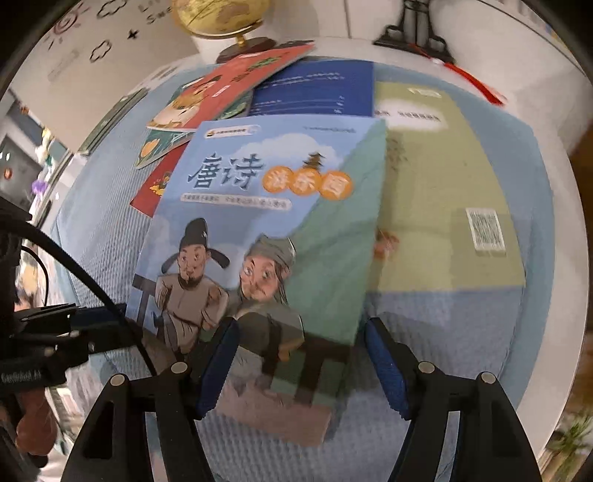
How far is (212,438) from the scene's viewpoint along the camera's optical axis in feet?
0.33

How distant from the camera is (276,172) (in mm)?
135

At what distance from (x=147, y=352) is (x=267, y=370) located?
92mm

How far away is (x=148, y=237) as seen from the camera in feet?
0.50

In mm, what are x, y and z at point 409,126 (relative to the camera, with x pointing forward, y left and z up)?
(143, -87, 108)

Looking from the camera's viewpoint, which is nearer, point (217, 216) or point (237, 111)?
point (217, 216)

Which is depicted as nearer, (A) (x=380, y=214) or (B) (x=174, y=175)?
(A) (x=380, y=214)

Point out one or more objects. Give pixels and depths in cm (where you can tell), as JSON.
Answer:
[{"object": "yellow-green book", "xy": [444, 178], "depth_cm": 12.4}, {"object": "globe", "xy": [222, 14]}]

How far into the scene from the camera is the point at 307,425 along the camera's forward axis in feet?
0.32

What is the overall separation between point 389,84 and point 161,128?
27.3 centimetres

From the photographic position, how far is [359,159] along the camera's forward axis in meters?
0.12

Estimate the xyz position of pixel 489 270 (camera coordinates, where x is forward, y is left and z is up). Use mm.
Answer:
(101, -113, -4)

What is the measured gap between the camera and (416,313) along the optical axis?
0.10 meters

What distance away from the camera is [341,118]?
0.14 meters

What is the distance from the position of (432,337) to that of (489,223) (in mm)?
85

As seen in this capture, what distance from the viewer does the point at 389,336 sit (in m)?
0.09

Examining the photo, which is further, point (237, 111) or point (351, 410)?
point (237, 111)

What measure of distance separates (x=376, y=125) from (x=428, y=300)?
11.7 centimetres
